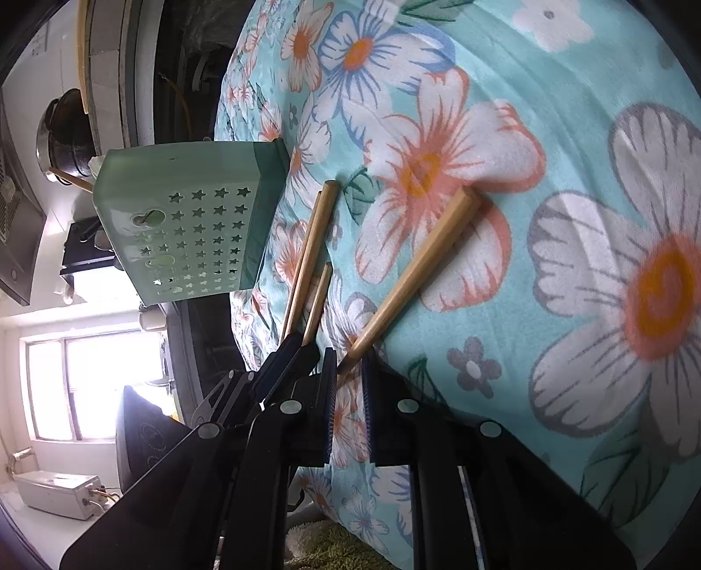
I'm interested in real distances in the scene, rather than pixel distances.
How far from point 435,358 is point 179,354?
1.298m

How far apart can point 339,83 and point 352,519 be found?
23.1cm

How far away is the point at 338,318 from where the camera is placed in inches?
5.01

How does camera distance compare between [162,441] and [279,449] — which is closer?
[279,449]

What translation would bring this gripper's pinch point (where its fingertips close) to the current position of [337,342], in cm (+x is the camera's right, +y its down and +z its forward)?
(-0.6, -1.0, 0.6)

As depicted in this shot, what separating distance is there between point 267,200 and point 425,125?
0.150 metres

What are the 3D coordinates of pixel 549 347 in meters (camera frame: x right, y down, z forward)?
(0.043, 0.012, 0.044)

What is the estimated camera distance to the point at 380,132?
8.0cm

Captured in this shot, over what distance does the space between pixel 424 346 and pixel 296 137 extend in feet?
0.465

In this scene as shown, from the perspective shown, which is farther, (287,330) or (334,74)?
(287,330)

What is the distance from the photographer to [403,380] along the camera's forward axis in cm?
9.2

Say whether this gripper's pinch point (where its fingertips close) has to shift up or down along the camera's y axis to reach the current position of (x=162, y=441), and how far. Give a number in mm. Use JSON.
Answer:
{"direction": "down", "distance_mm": 65}

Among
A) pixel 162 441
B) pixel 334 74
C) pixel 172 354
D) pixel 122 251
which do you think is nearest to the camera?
pixel 334 74

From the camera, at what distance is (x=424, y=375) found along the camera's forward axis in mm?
81

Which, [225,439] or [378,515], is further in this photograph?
[378,515]

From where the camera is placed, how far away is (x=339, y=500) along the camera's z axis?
141 millimetres

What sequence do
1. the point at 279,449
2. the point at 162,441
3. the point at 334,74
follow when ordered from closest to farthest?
the point at 279,449 < the point at 334,74 < the point at 162,441

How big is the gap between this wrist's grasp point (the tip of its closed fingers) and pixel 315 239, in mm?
63

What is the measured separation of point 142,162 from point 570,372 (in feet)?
0.760

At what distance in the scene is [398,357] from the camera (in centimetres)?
9.1

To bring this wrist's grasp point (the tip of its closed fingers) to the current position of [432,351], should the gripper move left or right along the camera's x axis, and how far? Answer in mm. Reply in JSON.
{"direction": "right", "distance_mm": 24}

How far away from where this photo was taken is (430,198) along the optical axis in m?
0.069

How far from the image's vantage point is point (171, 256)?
197mm

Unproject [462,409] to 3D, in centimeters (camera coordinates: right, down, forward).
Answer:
(3.4, 3.5, 6.8)

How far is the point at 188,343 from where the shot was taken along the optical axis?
1105mm

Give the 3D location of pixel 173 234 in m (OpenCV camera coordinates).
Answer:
(-0.136, -0.043, 0.176)
